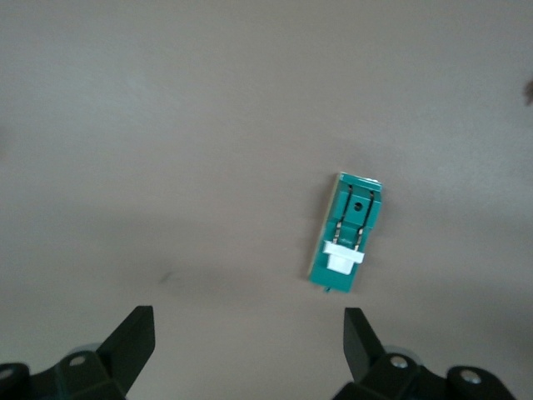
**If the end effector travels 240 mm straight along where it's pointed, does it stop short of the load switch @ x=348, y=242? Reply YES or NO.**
NO

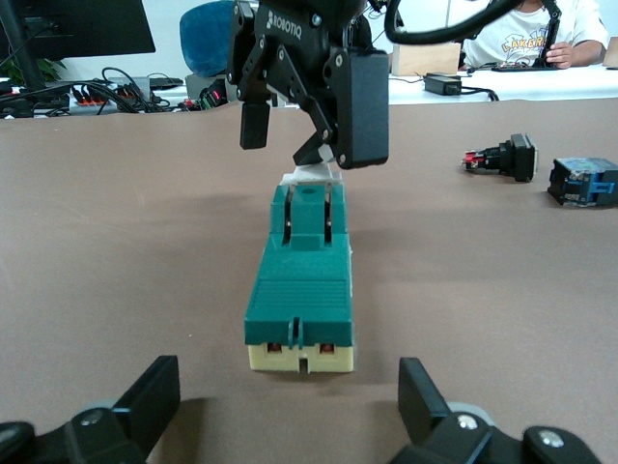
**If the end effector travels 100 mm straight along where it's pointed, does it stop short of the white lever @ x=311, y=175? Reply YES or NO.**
NO

